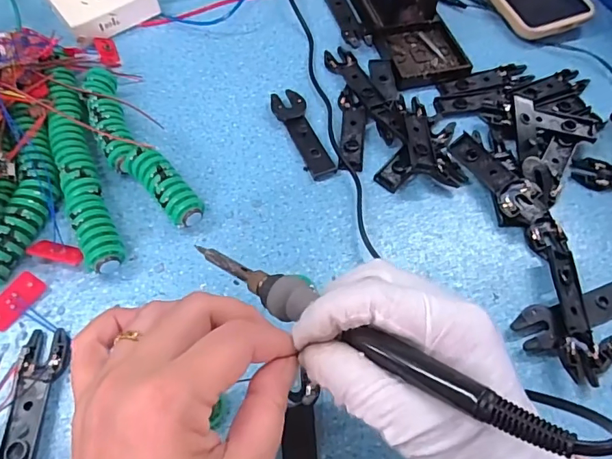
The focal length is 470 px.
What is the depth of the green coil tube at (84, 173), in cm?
35.8
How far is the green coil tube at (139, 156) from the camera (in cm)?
37.0
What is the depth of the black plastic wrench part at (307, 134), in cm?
39.6
